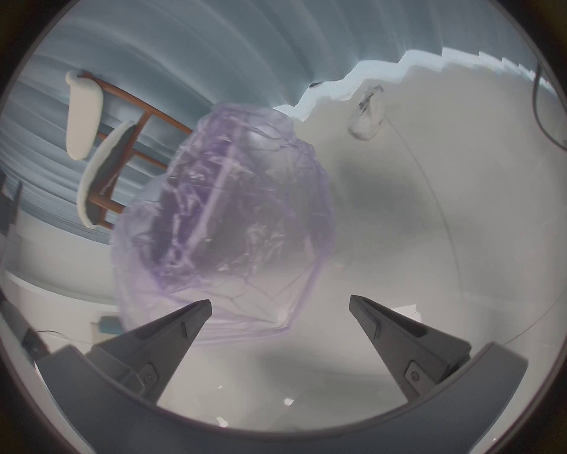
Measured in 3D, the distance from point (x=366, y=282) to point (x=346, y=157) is 25.8 cm.
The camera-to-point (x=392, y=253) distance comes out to 21.4 cm.
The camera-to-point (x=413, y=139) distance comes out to 22.6 cm.
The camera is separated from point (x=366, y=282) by 22.6 cm.
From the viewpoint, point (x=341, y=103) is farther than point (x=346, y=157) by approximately 4.9 cm.
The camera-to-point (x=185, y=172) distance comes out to 21.8 cm.
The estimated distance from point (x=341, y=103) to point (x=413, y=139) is 24.3 cm.
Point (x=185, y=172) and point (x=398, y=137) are 41.7 cm apart.
